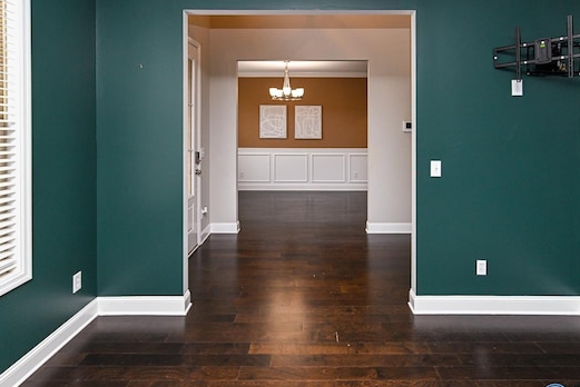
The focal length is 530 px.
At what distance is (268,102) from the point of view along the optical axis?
489 inches

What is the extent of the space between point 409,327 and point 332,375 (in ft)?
3.02

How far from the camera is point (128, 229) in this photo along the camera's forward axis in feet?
12.5

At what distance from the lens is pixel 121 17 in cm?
370

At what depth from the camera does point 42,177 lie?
2.97 metres

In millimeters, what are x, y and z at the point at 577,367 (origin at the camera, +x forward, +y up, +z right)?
(2882, -941, 1552)

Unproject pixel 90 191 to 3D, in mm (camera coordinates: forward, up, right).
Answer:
(3654, 12, -1366)

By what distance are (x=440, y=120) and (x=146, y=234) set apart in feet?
7.34

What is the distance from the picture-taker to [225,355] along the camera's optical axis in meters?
3.06

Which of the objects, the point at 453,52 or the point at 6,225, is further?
the point at 453,52

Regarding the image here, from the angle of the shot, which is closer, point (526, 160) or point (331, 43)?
point (526, 160)

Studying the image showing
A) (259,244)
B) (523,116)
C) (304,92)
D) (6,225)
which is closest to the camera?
(6,225)

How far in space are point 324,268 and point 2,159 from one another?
3.16 m

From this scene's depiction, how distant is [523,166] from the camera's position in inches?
148

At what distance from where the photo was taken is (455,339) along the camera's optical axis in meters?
3.30

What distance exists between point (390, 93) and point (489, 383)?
15.5ft

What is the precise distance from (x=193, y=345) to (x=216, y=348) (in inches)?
6.3

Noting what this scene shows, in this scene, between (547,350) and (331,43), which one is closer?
(547,350)

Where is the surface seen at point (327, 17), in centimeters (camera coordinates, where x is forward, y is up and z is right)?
(657, 219, 47)

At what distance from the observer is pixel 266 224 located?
7752 mm

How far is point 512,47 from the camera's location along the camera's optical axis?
11.6ft

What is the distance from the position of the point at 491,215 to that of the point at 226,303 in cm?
205

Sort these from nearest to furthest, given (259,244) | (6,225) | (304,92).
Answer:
(6,225) < (259,244) < (304,92)
